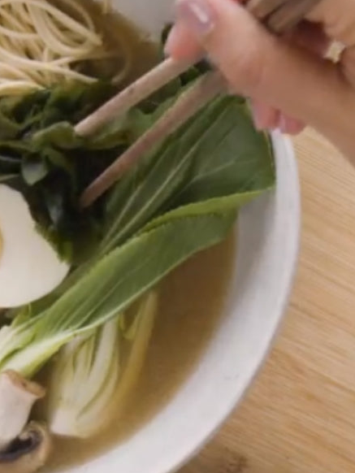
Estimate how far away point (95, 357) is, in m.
0.639
